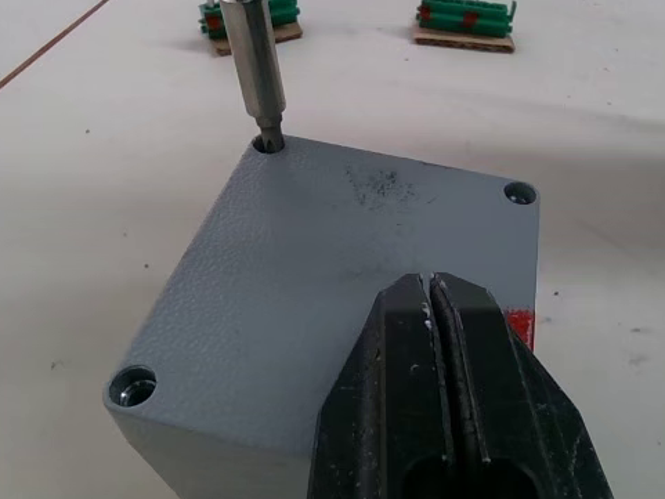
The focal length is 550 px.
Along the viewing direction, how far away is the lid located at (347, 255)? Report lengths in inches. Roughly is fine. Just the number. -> 4
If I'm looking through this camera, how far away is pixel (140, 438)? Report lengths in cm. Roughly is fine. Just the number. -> 10
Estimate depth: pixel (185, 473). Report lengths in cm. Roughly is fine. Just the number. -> 11
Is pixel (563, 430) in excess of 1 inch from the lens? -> yes
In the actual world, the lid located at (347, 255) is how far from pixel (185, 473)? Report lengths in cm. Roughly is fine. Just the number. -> 5
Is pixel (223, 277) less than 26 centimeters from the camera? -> yes
